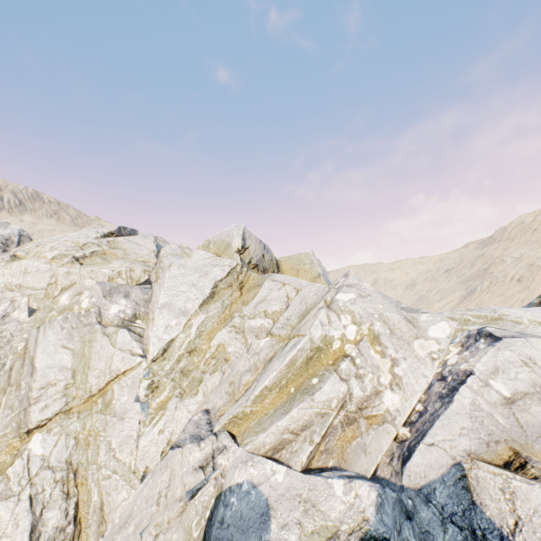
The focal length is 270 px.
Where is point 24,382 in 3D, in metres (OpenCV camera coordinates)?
(-12.54, 5.72, 13.81)

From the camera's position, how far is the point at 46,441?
1163 centimetres

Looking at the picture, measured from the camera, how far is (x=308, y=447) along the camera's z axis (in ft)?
23.8

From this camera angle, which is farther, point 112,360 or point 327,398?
point 112,360

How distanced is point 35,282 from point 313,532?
20979mm

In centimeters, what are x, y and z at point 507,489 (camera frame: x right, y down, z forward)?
(469, 433, 536)

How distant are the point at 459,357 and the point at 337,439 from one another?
185 inches

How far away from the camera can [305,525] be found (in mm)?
5336

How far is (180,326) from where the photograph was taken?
13859 mm

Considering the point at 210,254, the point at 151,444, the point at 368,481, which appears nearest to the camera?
the point at 368,481

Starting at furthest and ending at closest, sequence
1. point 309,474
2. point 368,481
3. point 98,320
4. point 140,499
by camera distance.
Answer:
point 98,320 > point 140,499 > point 309,474 > point 368,481

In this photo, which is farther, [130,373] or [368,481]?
[130,373]

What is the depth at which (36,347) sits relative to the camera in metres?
14.2

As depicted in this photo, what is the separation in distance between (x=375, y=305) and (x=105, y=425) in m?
12.4

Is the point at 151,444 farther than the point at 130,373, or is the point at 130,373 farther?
the point at 130,373

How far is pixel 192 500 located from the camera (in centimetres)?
711

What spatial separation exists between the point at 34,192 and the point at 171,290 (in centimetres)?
9193

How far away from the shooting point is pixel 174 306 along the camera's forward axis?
14.7 m

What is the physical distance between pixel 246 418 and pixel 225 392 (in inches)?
102

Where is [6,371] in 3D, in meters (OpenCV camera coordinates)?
(-14.72, 5.63, 15.07)

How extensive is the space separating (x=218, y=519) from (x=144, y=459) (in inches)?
225

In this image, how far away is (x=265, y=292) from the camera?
15.5m

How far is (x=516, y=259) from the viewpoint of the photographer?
256ft
